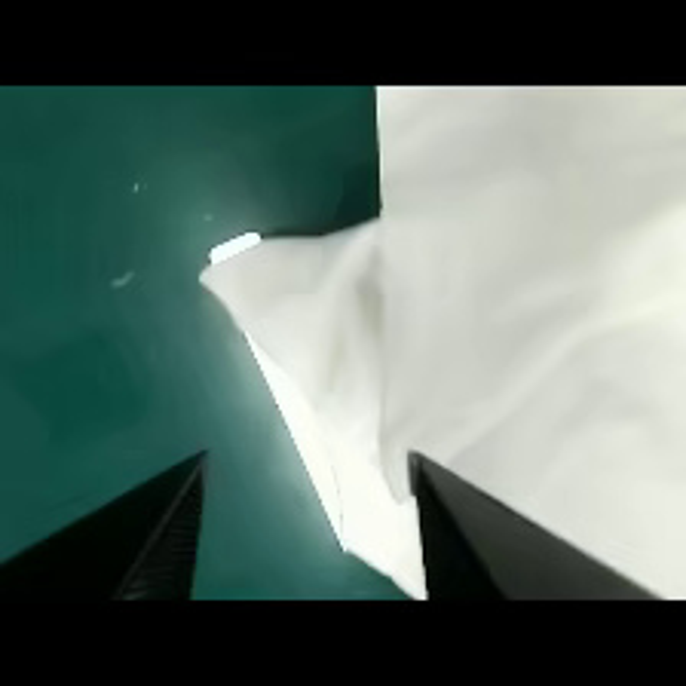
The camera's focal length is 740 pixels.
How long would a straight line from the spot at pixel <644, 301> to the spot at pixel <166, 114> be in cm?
20.3 centimetres
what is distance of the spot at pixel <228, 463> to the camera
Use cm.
32.0 centimetres
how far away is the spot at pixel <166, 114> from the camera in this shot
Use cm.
29.2 centimetres
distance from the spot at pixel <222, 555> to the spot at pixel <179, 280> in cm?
12.4 centimetres
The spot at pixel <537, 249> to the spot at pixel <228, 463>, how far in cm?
15.7 centimetres
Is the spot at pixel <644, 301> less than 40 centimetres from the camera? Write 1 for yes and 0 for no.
1
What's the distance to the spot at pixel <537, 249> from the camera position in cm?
28.8 centimetres
